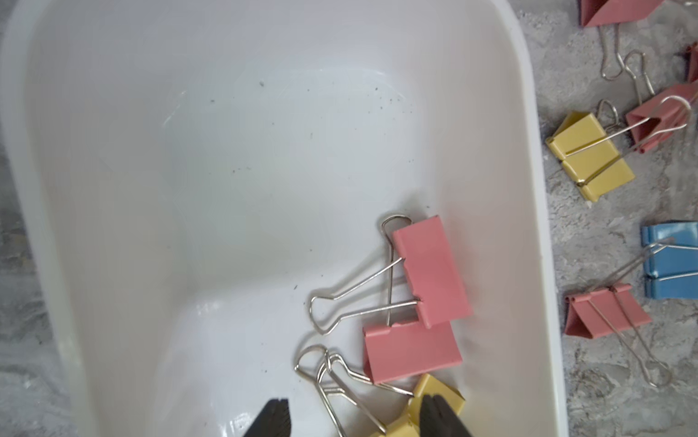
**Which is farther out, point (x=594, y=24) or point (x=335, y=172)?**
point (x=594, y=24)

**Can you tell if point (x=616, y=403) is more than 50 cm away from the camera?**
no

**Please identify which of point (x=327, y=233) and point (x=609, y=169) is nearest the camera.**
point (x=327, y=233)

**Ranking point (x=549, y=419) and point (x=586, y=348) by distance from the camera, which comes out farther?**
point (x=586, y=348)

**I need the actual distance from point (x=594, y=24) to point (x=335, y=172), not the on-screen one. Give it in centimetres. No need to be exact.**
19

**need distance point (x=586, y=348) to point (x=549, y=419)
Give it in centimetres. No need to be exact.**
12

